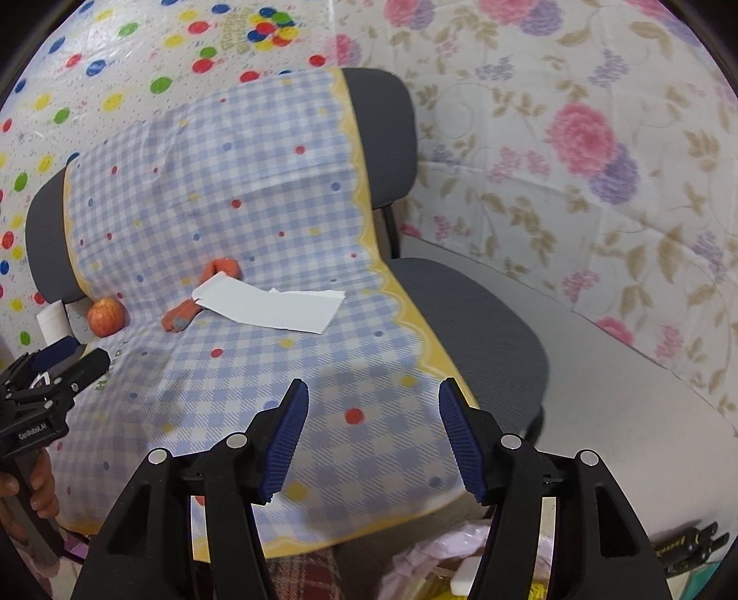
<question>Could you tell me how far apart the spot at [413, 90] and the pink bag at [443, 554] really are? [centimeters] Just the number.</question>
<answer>78.2</answer>
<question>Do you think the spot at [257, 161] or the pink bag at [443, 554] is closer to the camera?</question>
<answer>pink bag at [443, 554]</answer>
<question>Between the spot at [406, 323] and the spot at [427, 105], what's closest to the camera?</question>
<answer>spot at [406, 323]</answer>
